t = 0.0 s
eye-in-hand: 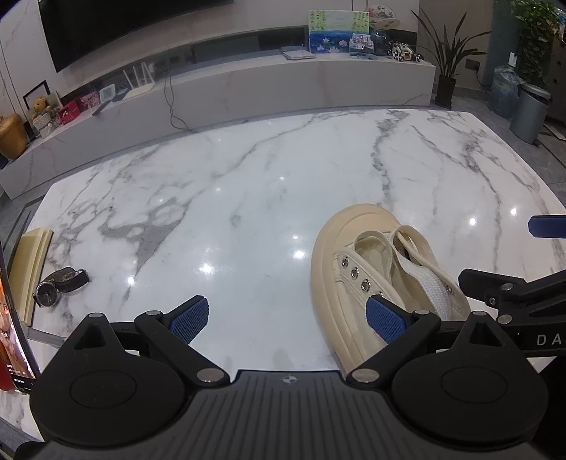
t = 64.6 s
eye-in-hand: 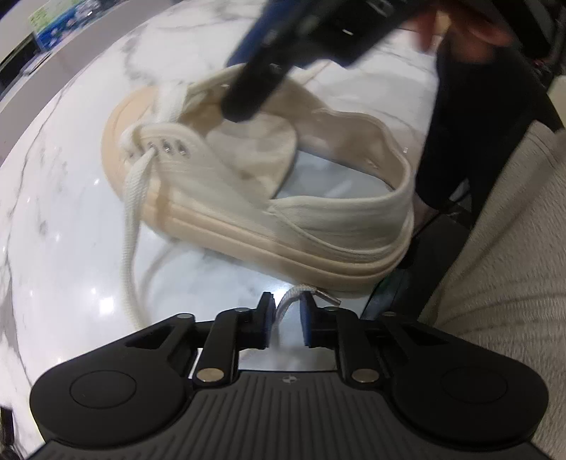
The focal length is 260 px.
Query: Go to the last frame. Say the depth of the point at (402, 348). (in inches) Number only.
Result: 2.7
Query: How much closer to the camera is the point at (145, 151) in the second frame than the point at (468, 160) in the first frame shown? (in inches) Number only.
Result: 11.2
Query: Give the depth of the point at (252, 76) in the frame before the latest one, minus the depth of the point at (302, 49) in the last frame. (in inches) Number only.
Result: 44.2
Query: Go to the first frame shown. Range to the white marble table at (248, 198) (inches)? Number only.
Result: 14.1
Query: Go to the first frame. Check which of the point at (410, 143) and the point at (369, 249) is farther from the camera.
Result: point at (410, 143)
